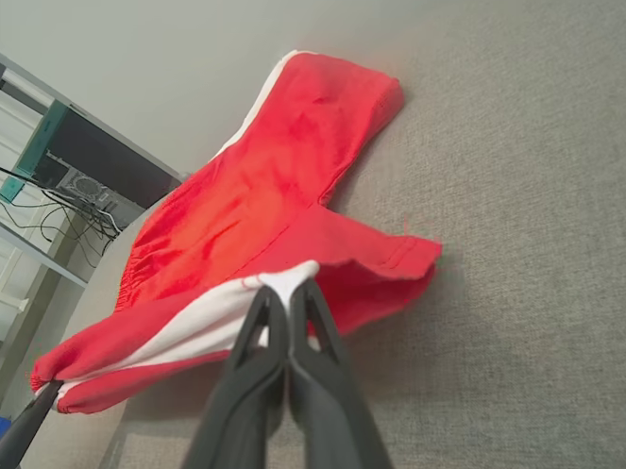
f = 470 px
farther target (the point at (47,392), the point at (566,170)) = point at (47,392)
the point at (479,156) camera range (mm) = 269
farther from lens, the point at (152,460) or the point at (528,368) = point at (152,460)
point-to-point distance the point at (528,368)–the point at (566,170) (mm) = 96
